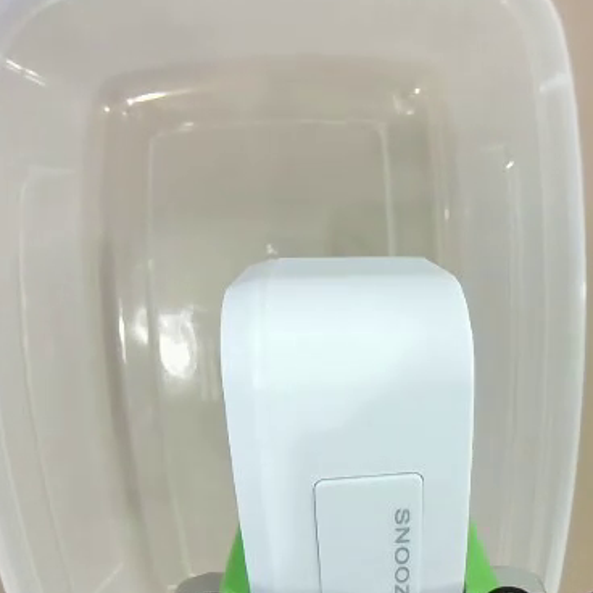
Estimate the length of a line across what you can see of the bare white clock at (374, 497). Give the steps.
True size ≈ 4.6 cm
Opposite edges: (236, 497), (469, 497)
Apparent size = 469 - 236 = 233 px
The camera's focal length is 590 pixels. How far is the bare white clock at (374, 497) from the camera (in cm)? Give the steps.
Distance = focal length × true size / apparent size = 590 × 4.6 / 233 = 11.6 cm
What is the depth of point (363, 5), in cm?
17.4
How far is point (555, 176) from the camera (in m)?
0.182
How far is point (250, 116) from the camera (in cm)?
25.9
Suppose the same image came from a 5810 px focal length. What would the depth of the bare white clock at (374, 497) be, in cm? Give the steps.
Distance = focal length × true size / apparent size = 5810 × 4.6 / 233 = 114.7 cm
